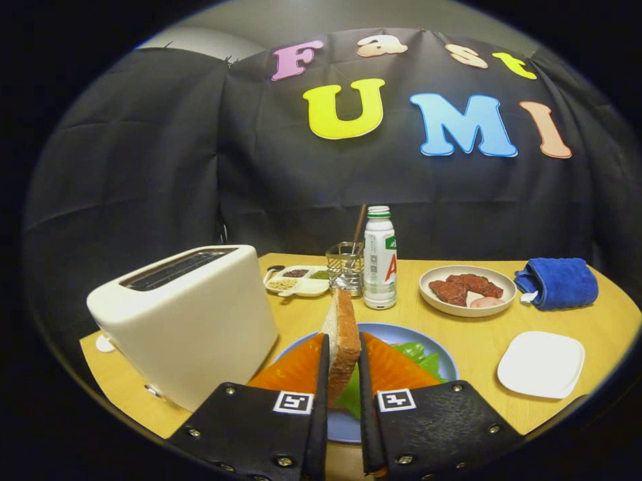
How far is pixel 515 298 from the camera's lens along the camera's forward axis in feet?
0.97

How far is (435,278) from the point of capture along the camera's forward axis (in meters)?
0.45

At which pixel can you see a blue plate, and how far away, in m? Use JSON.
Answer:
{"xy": [446, 361], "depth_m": 0.188}

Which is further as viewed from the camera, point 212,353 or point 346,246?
point 346,246

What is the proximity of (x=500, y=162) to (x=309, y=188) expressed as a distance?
2.314 ft

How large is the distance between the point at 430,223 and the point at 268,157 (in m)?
0.70

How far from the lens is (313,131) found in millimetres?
757

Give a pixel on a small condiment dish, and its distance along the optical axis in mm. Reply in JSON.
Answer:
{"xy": [297, 280], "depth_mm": 530}

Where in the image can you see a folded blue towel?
(558,283)

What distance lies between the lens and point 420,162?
0.63m

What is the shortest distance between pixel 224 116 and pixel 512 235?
1.42 m

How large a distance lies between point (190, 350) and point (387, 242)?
32.8 cm

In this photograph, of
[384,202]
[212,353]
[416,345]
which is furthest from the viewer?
[384,202]

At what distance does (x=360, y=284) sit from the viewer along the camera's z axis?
1.480 feet

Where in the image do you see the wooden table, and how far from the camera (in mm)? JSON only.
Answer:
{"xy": [474, 335], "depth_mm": 246}

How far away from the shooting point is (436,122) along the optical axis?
0.57 metres

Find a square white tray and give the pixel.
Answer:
(540, 364)

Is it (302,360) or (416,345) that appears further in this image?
(416,345)

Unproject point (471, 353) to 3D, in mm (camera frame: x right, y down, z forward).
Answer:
(203, 179, 209)

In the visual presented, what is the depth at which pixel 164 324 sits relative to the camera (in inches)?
4.97

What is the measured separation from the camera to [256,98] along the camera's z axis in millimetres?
819

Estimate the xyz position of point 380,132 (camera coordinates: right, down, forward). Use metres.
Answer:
(0.197, -0.439, 0.664)

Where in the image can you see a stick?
(359, 224)
